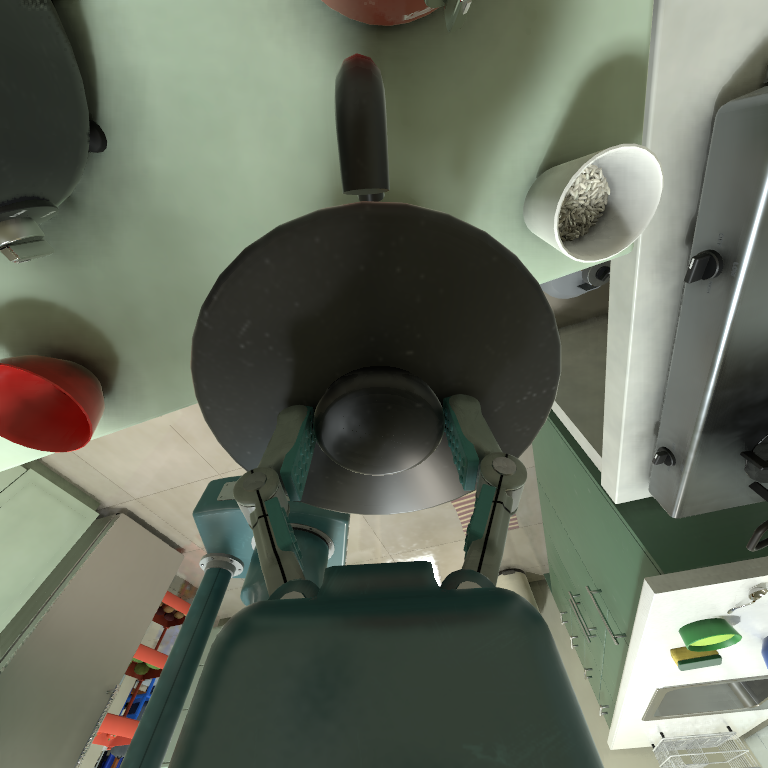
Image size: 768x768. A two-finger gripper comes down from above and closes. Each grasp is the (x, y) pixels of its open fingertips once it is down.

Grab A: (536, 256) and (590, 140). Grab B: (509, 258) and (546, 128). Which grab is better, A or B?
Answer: A

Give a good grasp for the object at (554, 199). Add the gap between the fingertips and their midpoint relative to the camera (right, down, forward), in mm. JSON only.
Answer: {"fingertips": [[539, 257], [581, 138]], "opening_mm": 90, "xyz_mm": [154, -159, 268]}

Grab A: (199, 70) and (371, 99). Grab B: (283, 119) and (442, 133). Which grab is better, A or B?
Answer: B

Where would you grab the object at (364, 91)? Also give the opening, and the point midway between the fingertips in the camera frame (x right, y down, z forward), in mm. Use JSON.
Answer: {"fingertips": [[313, 135], [413, 130]], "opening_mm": 40, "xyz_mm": [-8, -101, 123]}

